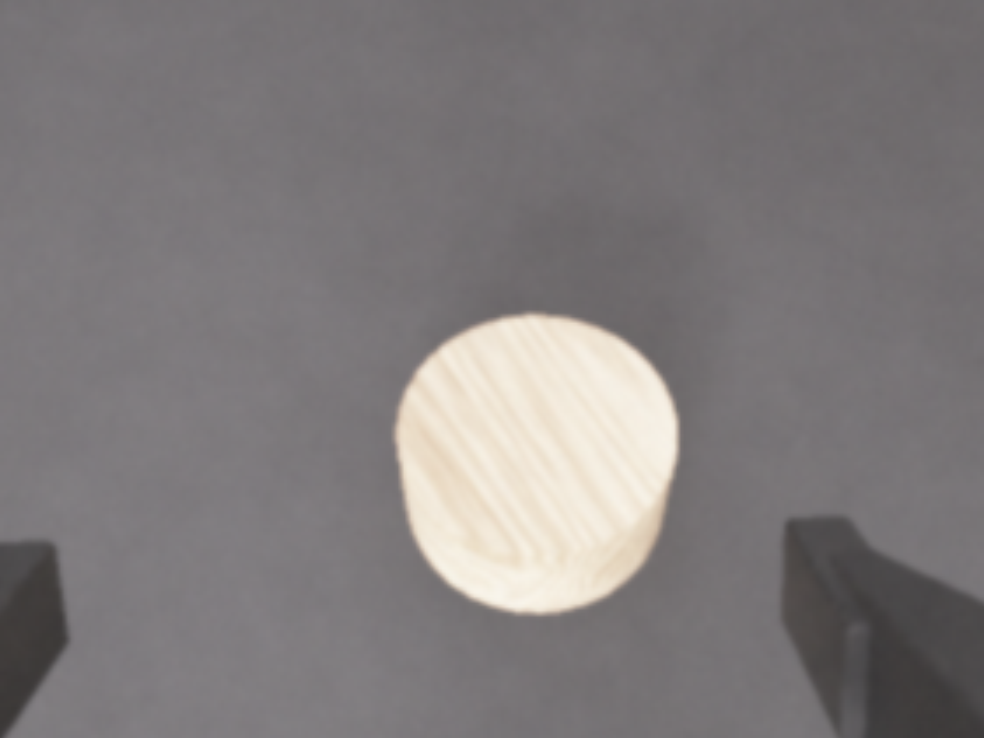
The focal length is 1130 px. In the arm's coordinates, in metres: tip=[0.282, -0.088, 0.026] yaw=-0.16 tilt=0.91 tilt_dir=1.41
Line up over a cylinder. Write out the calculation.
Cylinder: pixel (537, 463)
Spot straight below the gripper: (445, 724)
Error right in the picture ~ 0.015 m
Error up in the picture ~ 0.033 m
Picture right, in the arm's axes = (cos(yaw), sin(yaw)) = (cos(-0.16), sin(-0.16)) = (0.987, -0.159)
Picture up, in the arm's axes = (-sin(yaw), cos(yaw)) = (0.159, 0.987)
Move = error right * picture right + error up * picture up = 0.015 * (0.987, -0.159) + 0.033 * (0.159, 0.987) = (0.020, 0.030) m
Goal = tip + move = (0.282, -0.088) + (0.020, 0.030) = (0.302, -0.058) m
Length of the move = sqrt(0.020**2 + 0.030**2) = 0.036 m
Lined up already (within 0.02 m)? 0.036 >= 0.02, so no
